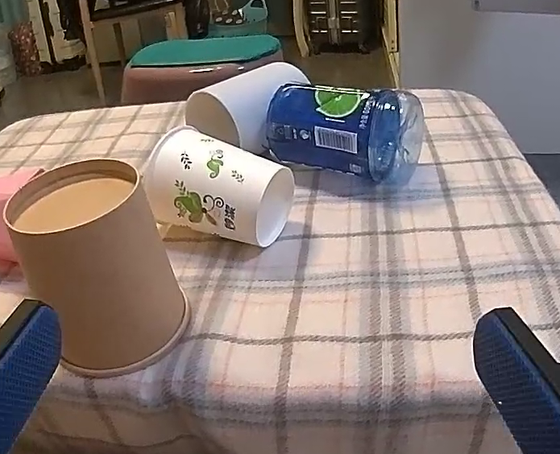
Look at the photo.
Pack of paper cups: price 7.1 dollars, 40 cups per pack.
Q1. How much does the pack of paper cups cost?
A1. 7.1 dollars

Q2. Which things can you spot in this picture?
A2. Paper cups, a bottle, a checked tablecloth, a stool, gripper fingers

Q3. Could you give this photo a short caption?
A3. Cups and a bottle on a plaid tablecloth

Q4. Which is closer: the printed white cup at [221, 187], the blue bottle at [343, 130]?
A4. printed white cup

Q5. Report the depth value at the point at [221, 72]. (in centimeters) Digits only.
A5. 86.2

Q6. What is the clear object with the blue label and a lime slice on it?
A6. It is a plastic drink bottle lying on its side.

